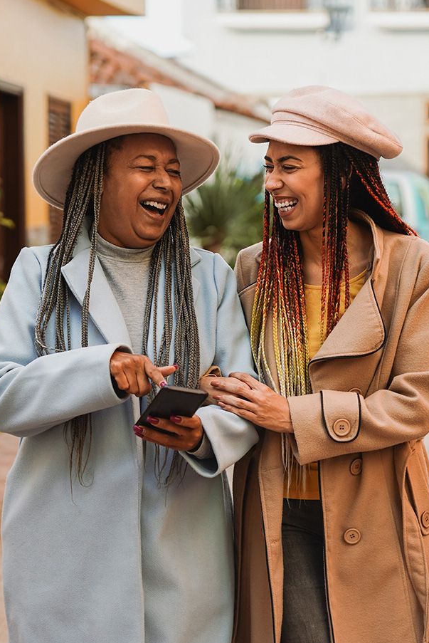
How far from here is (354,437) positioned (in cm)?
275

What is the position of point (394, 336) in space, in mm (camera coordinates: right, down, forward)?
(434, 36, 2815)

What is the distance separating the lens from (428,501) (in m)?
2.91

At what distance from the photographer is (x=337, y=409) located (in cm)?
277

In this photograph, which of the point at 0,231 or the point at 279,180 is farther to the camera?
the point at 0,231

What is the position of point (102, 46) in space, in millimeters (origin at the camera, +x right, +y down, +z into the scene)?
(-1433, -3523, 15006)

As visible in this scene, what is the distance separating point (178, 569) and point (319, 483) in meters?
0.42

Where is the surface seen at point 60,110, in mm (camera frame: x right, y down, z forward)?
(-1495, -2049, 11376)

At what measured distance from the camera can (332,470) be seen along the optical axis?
2855 millimetres

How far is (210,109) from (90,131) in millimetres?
13332

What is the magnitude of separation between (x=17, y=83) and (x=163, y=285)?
739 centimetres

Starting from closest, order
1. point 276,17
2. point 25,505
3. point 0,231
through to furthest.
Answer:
point 25,505 → point 0,231 → point 276,17

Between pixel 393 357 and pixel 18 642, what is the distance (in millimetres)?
1118

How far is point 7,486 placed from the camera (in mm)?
2743

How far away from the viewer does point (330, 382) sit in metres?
2.85

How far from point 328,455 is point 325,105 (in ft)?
2.77

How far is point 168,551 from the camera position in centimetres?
271

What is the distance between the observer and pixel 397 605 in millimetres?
2881

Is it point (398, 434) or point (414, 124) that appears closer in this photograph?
point (398, 434)

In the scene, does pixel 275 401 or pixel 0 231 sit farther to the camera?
pixel 0 231

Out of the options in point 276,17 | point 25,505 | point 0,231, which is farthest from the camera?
point 276,17

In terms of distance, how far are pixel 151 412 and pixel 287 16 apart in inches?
957

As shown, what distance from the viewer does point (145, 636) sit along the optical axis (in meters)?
2.71
